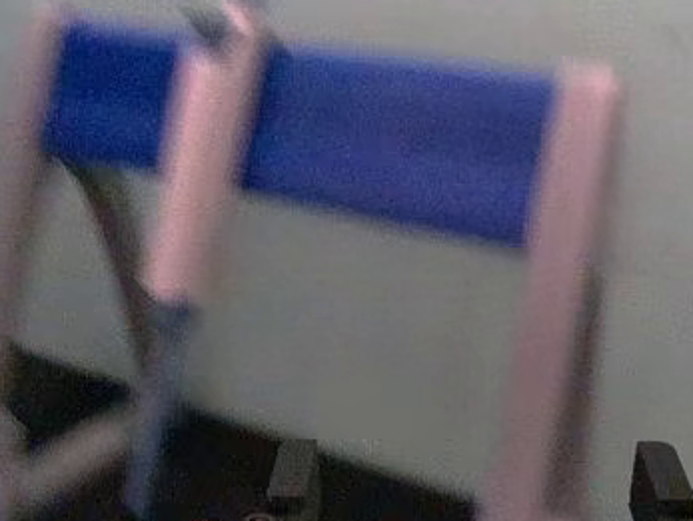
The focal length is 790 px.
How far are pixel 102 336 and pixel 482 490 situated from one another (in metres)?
0.304

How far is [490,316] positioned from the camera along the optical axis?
45.1cm

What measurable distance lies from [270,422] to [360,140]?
11.02 inches

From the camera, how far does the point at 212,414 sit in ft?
1.870

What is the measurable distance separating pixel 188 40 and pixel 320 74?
0.072m

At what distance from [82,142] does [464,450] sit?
0.279 m

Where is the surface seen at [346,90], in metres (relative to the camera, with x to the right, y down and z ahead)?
(0.001, -0.071, 0.329)

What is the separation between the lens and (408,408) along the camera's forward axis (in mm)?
494

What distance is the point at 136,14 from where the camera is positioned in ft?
1.684

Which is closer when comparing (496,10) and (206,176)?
(206,176)

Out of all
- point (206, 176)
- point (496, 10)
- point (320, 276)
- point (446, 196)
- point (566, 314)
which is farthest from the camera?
point (320, 276)

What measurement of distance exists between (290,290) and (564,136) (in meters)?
0.268

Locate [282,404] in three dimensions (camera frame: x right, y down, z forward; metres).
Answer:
(-0.041, 0.095, 0.540)

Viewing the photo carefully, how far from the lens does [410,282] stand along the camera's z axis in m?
0.470

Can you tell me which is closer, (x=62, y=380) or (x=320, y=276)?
(x=320, y=276)

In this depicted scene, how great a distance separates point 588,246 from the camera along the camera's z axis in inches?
11.16

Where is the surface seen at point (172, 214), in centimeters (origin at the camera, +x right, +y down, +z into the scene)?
(-7.0, -1.9, 33.2)

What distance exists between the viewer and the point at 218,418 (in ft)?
1.854

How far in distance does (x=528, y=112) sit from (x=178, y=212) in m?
0.147

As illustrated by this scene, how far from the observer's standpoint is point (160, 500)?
1.580 feet

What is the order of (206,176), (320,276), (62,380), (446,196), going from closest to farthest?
(446,196) < (206,176) < (320,276) < (62,380)

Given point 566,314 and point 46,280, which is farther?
point 46,280

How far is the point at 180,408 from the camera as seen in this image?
57.6cm
